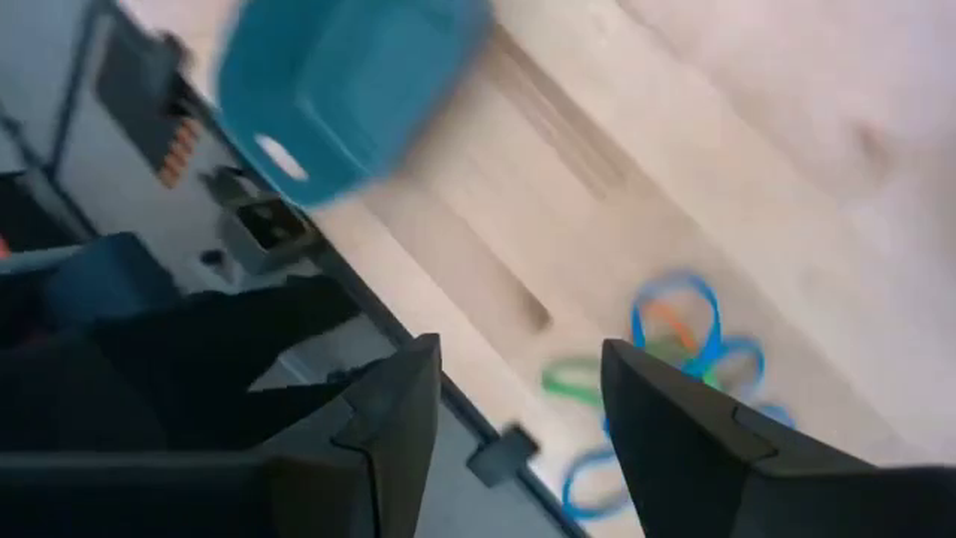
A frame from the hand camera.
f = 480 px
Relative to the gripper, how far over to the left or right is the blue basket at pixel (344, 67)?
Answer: left 0.094 m
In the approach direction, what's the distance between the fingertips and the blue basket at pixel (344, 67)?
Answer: 0.224 m
